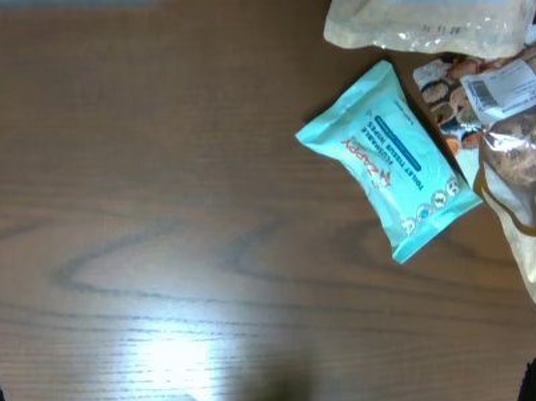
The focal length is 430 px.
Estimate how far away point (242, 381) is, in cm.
36.7
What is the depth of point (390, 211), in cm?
31.4
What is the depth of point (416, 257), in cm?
35.2
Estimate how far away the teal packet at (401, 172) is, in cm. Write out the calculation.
True size: about 12.3 cm
Edge pixels: (341, 98), (446, 227)
Size in the image = sqrt((446 - 341)^2 + (227 - 98)^2) = 166 px
Depth = focal length * true size / size in the image = 430 * 12.3 / 166 = 31.9 cm
